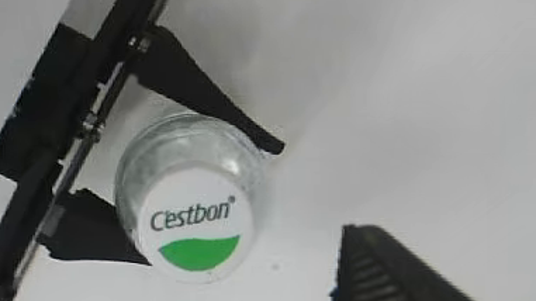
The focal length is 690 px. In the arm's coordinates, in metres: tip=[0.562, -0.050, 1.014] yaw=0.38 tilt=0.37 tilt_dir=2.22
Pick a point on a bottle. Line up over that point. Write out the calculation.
Bottle: pixel (190, 175)
Where the gripper would land: (188, 207)
Offset right in the picture: about 0.001 m
Offset up in the picture: about 0.009 m
Picture right, in the arm's axes = (cos(yaw), sin(yaw)) = (cos(0.38), sin(0.38)) = (0.929, 0.371)
Picture up, in the arm's axes = (-sin(yaw), cos(yaw)) = (-0.371, 0.929)
Move = offset right * picture right + offset up * picture up = 0.001 * (0.929, 0.371) + 0.009 * (-0.371, 0.929) = (-0.002, 0.009) m
Goal = tip + move = (0.562, -0.050) + (-0.002, 0.009) = (0.560, -0.041) m
Length of the move = sqrt((-0.002)^2 + 0.009^2) = 0.009 m
Lined up already (within 0.02 m)? 0.009 < 0.02, so yes
